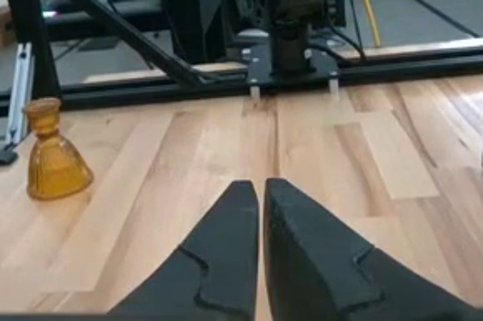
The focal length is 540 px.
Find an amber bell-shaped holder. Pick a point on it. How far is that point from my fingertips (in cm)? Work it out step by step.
Where the fingertips would meet: at (261, 201), depth: about 10.9 cm
Amber bell-shaped holder: at (59, 173), depth: about 54.4 cm
Ahead = object depth - fingertip depth = 54.4 - 10.9 = 43.5 cm
Right of the fingertips: about -16.2 cm
Down from the fingertips: about 4.6 cm
Total distance = sqrt(ahead^2 + right^2 + down^2) = sqrt(43.5^2 + (-16.2)^2 + 4.6^2) = 46.6 cm
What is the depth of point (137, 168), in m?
0.59
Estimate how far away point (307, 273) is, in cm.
7.2
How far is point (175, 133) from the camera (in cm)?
66.6
